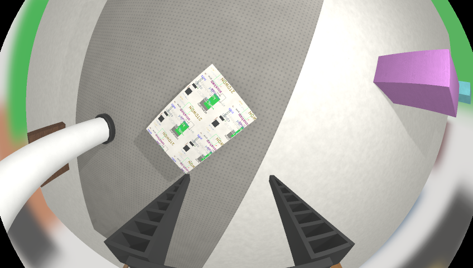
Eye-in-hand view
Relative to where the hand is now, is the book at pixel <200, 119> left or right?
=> Left
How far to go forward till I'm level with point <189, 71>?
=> 8.5 inches
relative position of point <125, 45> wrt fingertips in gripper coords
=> Left: 11.1 inches, then up: 8.9 inches, then forward: 8.9 inches
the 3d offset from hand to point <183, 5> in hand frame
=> Left: 4.5 inches, then up: 12.0 inches, then forward: 8.7 inches
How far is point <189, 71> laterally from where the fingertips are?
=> Left: 3.5 inches
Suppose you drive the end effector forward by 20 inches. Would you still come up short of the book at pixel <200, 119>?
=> No
